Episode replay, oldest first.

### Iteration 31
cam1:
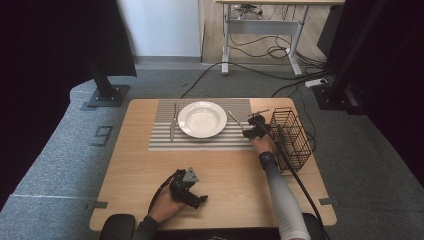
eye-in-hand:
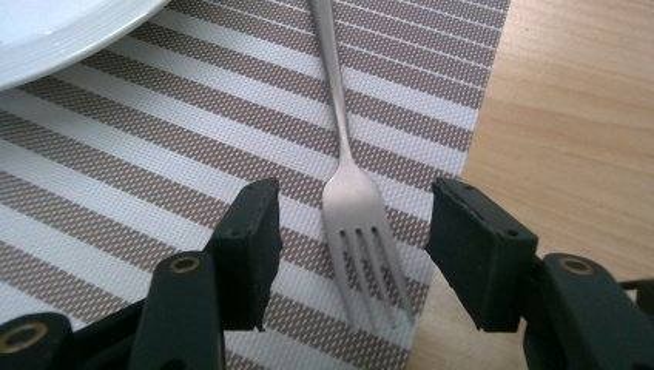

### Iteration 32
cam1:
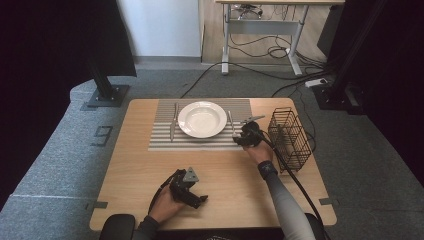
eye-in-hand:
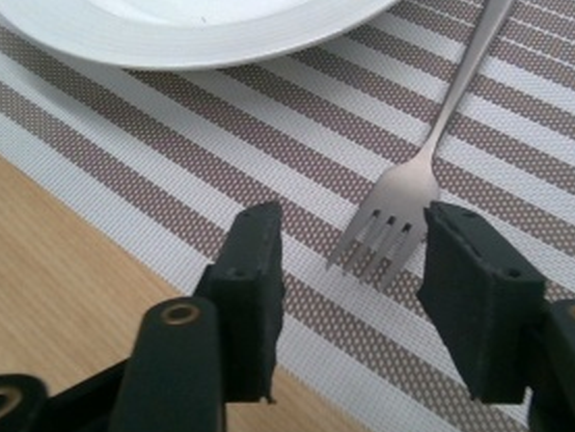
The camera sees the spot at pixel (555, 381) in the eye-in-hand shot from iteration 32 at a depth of 6 cm.
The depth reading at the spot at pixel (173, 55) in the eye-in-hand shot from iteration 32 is 16 cm.
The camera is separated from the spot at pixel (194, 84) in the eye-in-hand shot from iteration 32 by 20 cm.
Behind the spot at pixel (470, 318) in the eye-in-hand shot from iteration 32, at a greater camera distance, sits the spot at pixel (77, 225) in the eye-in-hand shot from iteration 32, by 9 cm.
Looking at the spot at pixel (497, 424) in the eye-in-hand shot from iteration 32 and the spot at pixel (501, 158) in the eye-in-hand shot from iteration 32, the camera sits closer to the spot at pixel (497, 424) in the eye-in-hand shot from iteration 32.
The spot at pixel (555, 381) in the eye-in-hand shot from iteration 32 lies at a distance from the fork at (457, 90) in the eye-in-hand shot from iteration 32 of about 13 cm.
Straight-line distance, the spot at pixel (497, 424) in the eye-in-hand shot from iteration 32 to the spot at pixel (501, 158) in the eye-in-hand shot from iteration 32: 9 cm.
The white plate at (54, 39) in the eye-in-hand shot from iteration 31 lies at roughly 12 cm from the camera.
